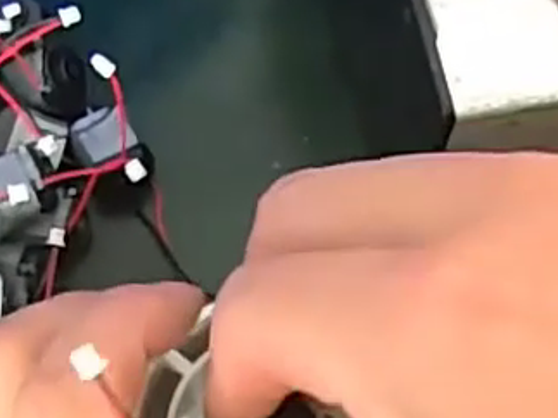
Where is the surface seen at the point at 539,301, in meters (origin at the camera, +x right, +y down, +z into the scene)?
(0.032, 0.011, 0.136)

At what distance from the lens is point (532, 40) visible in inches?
9.59

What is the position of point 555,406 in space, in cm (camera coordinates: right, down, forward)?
(3.2, 2.3, 13.3)

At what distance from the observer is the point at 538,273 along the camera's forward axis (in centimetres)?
13.8

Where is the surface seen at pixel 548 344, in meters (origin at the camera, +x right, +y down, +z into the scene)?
(0.032, 0.016, 0.134)

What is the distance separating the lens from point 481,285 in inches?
5.32

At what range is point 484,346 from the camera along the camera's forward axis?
0.134 meters

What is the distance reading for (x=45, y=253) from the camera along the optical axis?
282 mm

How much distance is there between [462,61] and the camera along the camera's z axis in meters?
0.241

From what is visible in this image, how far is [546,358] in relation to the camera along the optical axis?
0.134 metres

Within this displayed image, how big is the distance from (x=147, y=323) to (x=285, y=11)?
0.184 m

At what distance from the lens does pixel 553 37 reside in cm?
24.3

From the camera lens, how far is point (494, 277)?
0.136 m
